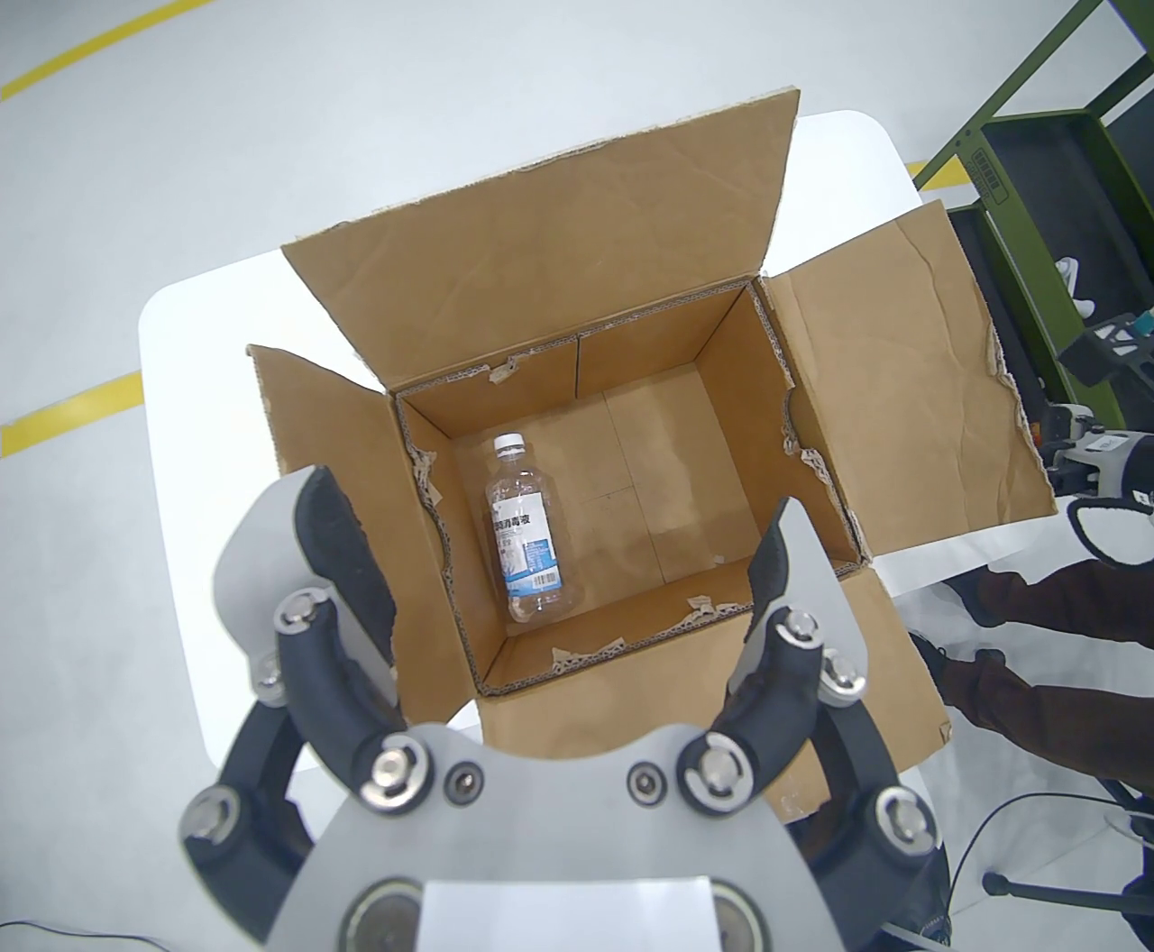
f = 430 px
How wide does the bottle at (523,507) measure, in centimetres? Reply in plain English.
To fit around the bottle at (523,507), the fingers should spread 6.1 centimetres.
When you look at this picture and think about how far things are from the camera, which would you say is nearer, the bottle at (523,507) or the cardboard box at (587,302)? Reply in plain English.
The bottle at (523,507) and the cardboard box at (587,302) differ in depth, and the closer of them is the cardboard box.
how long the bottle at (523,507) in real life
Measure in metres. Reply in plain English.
The physical length of the bottle at (523,507) comes to roughly 0.180 metres.
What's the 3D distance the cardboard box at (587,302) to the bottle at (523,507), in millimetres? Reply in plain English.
The 3D distance between the cardboard box at (587,302) and the bottle at (523,507) comes to 187 millimetres.
